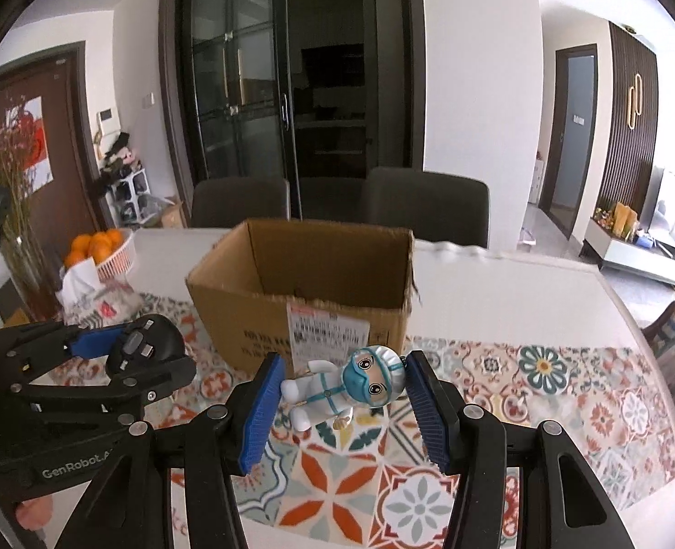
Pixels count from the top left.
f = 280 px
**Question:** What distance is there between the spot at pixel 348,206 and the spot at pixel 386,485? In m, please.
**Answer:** 2.69

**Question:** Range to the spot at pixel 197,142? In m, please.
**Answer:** 1.57

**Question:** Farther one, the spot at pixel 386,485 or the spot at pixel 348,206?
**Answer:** spot at pixel 348,206

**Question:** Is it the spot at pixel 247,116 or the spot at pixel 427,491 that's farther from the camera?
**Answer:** spot at pixel 247,116

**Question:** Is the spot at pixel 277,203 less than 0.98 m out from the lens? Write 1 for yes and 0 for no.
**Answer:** 1

